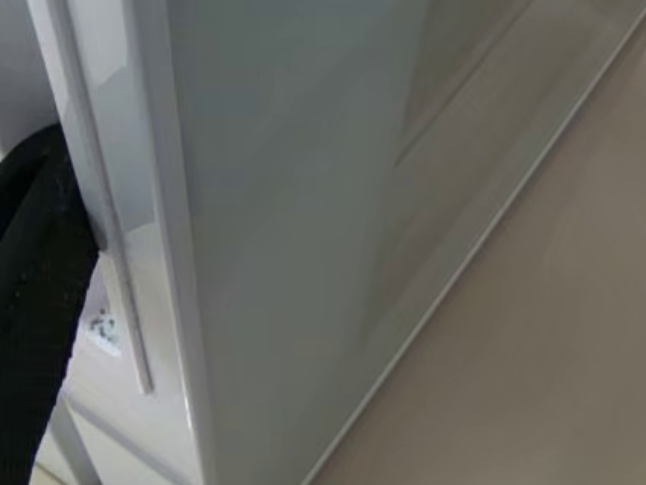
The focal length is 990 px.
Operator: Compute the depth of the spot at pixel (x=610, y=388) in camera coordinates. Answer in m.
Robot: 0.361 m.
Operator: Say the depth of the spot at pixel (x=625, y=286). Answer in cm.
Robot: 38.3 cm.
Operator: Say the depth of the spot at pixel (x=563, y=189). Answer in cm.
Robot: 40.5 cm.
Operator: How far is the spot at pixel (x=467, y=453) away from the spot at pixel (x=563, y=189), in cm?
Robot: 12.2 cm.
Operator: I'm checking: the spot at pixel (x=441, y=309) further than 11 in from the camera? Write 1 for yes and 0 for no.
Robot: 1
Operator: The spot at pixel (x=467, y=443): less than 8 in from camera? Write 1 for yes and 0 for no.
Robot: 0
